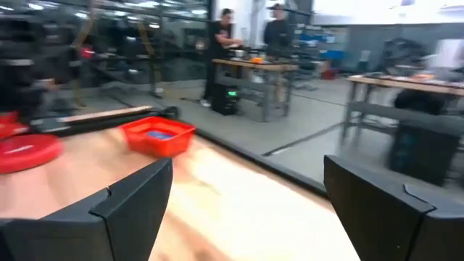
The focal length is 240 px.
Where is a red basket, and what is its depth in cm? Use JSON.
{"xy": [168, 147], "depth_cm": 52.7}
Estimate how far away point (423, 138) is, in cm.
213.9
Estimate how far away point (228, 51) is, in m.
3.653
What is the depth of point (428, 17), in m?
3.785
